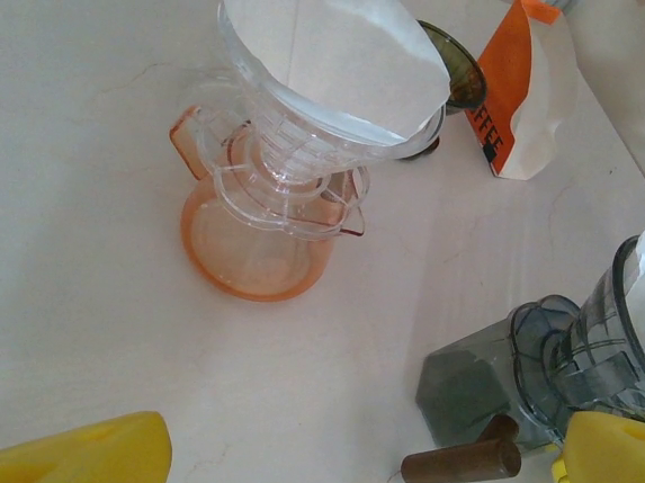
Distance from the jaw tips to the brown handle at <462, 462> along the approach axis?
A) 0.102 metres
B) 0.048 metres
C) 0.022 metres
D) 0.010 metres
A
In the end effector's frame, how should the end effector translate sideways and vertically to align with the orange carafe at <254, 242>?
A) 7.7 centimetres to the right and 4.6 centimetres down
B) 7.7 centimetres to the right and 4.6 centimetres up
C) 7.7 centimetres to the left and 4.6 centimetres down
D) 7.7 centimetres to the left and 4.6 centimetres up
C
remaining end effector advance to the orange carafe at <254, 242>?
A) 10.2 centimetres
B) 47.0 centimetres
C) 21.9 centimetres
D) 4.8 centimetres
C
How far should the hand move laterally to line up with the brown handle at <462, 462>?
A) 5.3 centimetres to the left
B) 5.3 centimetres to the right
B
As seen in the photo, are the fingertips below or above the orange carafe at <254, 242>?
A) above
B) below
B
